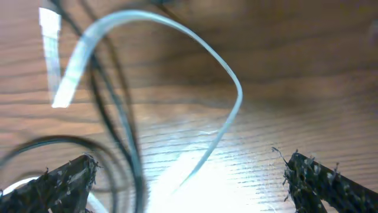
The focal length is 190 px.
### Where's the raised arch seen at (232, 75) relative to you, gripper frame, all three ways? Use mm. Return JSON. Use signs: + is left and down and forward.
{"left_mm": -36, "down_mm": -30, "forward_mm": 78}

